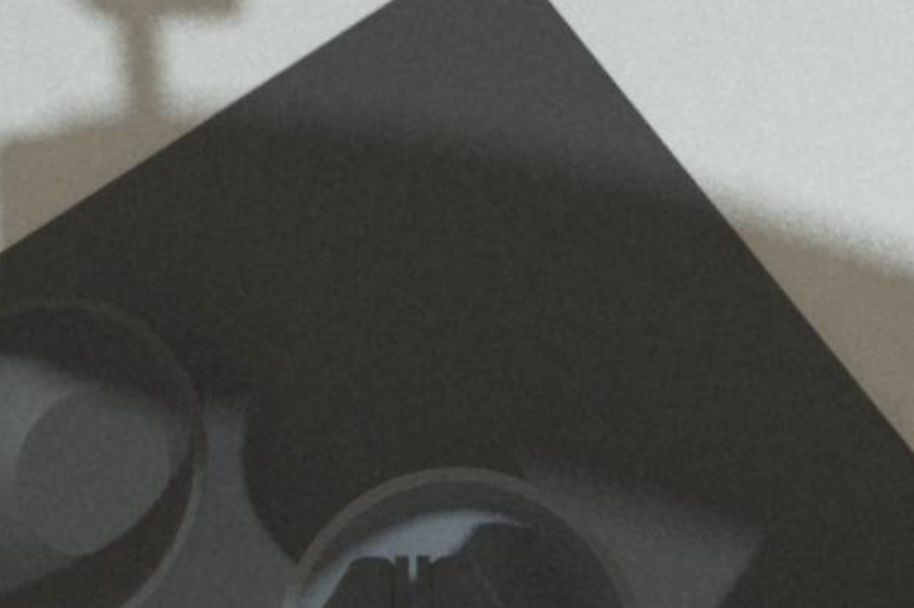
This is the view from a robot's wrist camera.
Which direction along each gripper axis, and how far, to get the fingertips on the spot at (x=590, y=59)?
6 cm right, 5 cm up, 20 cm forward.
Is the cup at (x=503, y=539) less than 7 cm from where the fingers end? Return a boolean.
False
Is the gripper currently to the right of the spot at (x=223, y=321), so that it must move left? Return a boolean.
True
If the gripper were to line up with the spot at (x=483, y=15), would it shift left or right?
Right.
